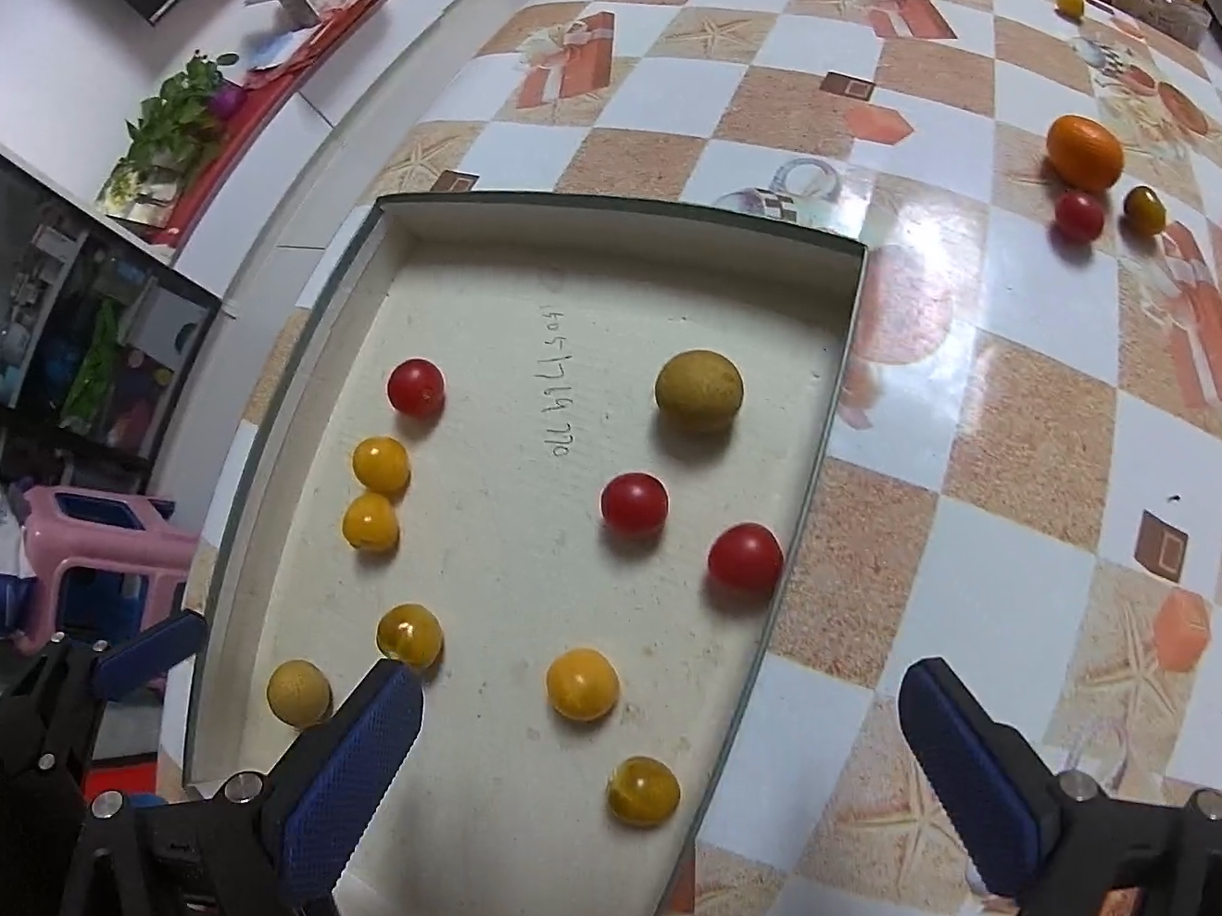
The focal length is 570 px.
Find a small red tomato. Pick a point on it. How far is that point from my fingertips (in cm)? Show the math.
Where the fingertips would meet: pixel (662, 660), depth: about 12.9 cm
Small red tomato: pixel (634, 499), depth: about 16.8 cm
Ahead = object depth - fingertip depth = 16.8 - 12.9 = 3.9 cm
Right of the fingertips: about -0.8 cm
Down from the fingertips: about -3.8 cm
Total distance = sqrt(ahead^2 + right^2 + down^2) = sqrt(3.9^2 + (-0.8)^2 + (-3.8)^2) = 5.5 cm
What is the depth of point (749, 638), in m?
0.171
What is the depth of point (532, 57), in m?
0.258
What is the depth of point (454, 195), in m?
0.197
